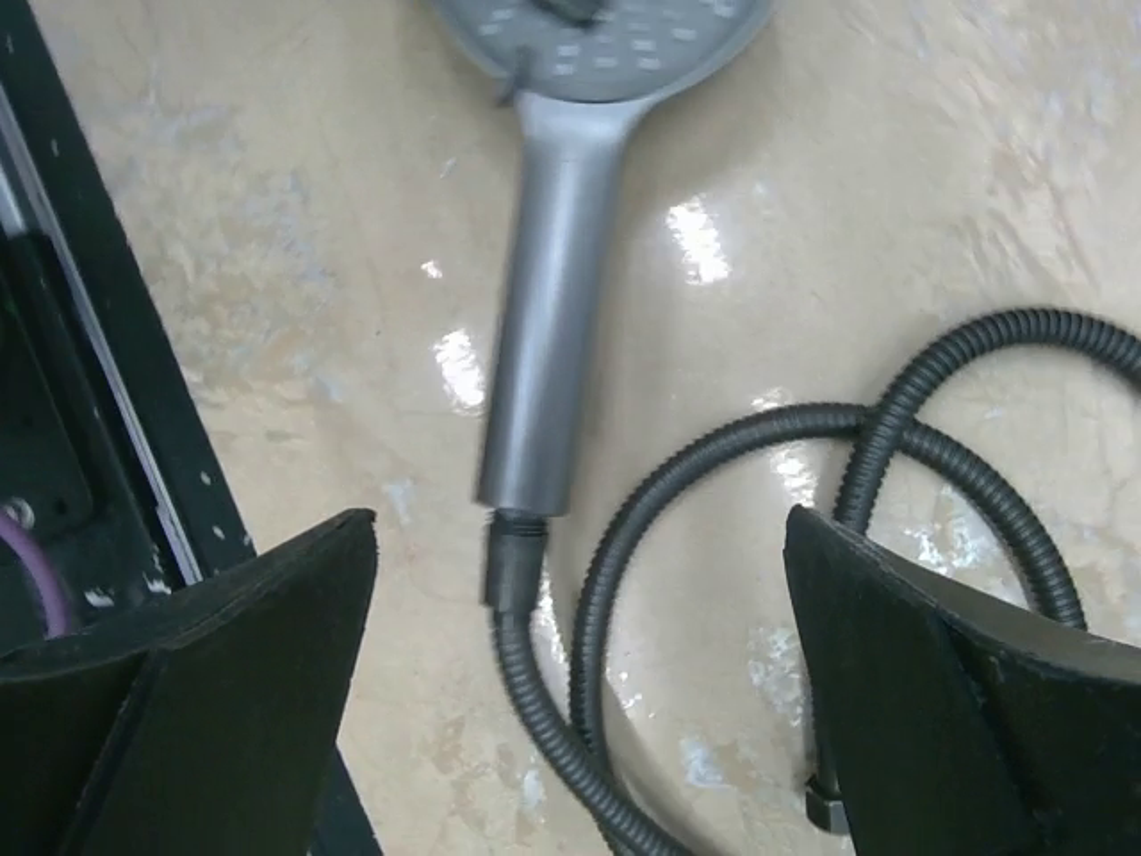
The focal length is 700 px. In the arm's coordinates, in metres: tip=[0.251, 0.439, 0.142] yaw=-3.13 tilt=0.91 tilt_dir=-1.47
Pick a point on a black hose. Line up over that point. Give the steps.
Black hose: pixel (885, 428)
Going straight down, the gripper lands at: (620, 492)
Error right in the image ≈ 0.093 m
Error up in the image ≈ 0.024 m
Image right, in the arm's axes = (cos(yaw), sin(yaw)) = (cos(-3.13), sin(-3.13)) = (-1.000, -0.012)
Image up, in the arm's axes = (-sin(yaw), cos(yaw)) = (0.012, -1.000)
Move = error right × image right + error up × image up = 0.093 × (-1.000, -0.012) + 0.024 × (0.012, -1.000) = (-0.093, -0.025) m
Target = tip + move = (0.251, 0.439) + (-0.093, -0.025) = (0.158, 0.414) m
Distance to move = √((-0.093)² + (-0.025)²) = 0.096 m
Lined up before the move (within 0.02 m)? 0.096 ≥ 0.02, so no
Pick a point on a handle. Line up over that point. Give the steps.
Handle: pixel (573, 141)
Going straight down, the gripper lands at: (620, 492)
Error right in the image ≈ -0.009 m
Error up in the image ≈ 0.109 m
Image right, in the arm's axes = (cos(yaw), sin(yaw)) = (cos(-3.13), sin(-3.13)) = (-1.000, -0.012)
Image up, in the arm's axes = (-sin(yaw), cos(yaw)) = (0.012, -1.000)
Move = error right × image right + error up × image up = -0.009 × (-1.000, -0.012) + 0.109 × (0.012, -1.000) = (0.010, -0.109) m
Target = tip + move = (0.251, 0.439) + (0.010, -0.109) = (0.261, 0.330) m
Distance to move = √(0.010² + (-0.109)²) = 0.109 m
Lined up before the move (within 0.02 m)? 0.109 ≥ 0.02, so no
